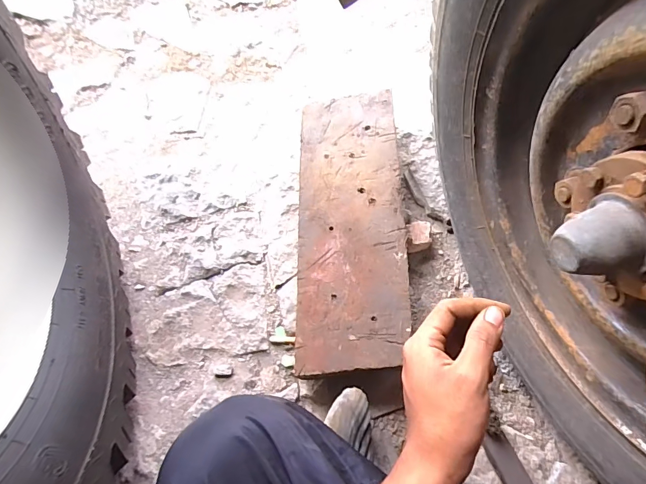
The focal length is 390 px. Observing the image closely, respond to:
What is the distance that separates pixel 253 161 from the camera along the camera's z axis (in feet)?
2.46

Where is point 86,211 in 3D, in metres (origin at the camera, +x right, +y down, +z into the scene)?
(-0.314, -0.041, 0.551)

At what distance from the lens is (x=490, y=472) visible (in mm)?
504

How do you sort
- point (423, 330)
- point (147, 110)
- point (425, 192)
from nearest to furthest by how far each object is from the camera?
point (423, 330) < point (425, 192) < point (147, 110)

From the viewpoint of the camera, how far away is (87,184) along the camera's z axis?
58.1cm

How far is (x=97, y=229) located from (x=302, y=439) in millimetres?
416

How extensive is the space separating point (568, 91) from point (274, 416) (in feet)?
1.21

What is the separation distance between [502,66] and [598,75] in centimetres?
11.6

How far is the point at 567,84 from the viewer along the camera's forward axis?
31.4 cm

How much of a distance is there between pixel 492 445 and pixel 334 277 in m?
0.30

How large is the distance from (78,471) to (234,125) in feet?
2.00

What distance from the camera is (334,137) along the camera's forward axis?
2.178 ft

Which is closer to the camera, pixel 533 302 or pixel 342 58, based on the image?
pixel 533 302

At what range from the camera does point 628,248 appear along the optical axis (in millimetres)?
257

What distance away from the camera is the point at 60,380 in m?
0.42

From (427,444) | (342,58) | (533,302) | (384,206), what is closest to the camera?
(427,444)

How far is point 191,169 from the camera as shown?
739 millimetres

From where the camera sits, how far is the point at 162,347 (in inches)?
24.28

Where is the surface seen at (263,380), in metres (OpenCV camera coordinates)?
(-0.085, 0.204, 0.590)

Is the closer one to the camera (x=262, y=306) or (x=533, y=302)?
(x=533, y=302)

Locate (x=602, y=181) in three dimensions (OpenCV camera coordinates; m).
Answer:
(0.215, -0.047, 0.289)

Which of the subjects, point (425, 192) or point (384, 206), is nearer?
point (384, 206)

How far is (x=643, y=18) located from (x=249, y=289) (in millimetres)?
561
